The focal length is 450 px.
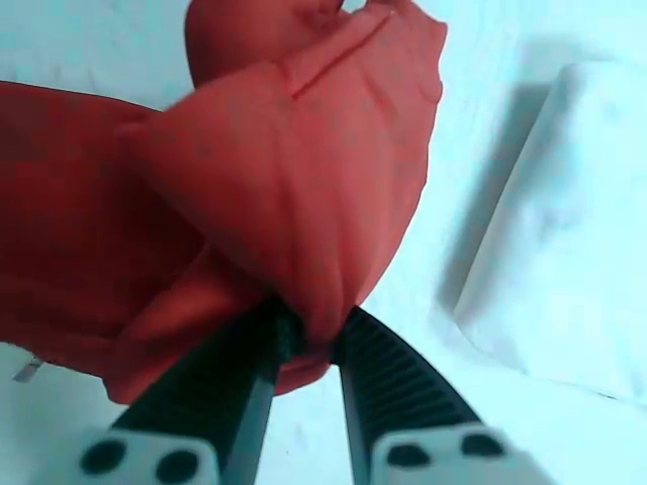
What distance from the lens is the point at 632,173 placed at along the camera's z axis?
21.1cm

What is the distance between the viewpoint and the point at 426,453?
7.4cm

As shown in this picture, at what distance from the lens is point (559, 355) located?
0.235 metres

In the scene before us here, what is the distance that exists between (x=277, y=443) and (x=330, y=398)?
0.040m

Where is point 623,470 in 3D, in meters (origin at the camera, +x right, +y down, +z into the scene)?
(0.162, 0.128, 0.254)

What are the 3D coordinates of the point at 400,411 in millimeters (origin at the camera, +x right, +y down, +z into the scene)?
(13, 32, 86)

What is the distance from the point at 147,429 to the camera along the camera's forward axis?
80 mm

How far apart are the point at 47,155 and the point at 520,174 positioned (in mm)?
208

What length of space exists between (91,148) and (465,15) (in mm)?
169

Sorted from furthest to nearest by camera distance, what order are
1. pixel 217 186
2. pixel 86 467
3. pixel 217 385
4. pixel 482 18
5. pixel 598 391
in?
1. pixel 598 391
2. pixel 482 18
3. pixel 217 186
4. pixel 217 385
5. pixel 86 467

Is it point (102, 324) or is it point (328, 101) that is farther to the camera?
point (102, 324)

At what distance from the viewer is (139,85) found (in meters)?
0.204

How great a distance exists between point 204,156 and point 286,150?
0.068ft

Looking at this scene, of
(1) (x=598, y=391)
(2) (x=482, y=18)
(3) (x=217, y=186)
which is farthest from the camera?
(1) (x=598, y=391)

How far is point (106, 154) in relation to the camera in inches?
7.64

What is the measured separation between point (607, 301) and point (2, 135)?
28.7cm

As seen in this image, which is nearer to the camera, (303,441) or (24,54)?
(24,54)

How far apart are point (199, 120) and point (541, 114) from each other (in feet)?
0.519

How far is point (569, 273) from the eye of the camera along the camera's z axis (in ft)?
0.734

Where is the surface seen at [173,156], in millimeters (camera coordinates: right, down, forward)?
(-40, -22, 113)

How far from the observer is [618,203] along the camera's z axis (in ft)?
0.704

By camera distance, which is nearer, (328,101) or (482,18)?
(328,101)

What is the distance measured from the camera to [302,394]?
24.2 cm
